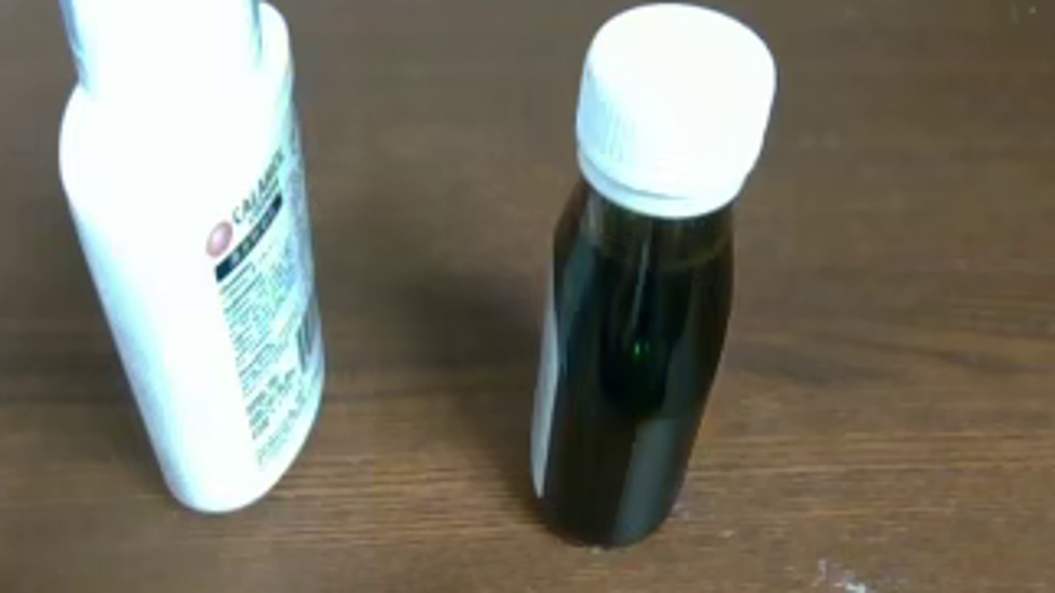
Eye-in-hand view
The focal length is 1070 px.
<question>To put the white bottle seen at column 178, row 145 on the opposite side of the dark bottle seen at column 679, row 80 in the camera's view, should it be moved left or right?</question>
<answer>Right</answer>
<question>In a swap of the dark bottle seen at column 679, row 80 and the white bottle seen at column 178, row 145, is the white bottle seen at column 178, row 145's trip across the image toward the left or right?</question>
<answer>Right</answer>
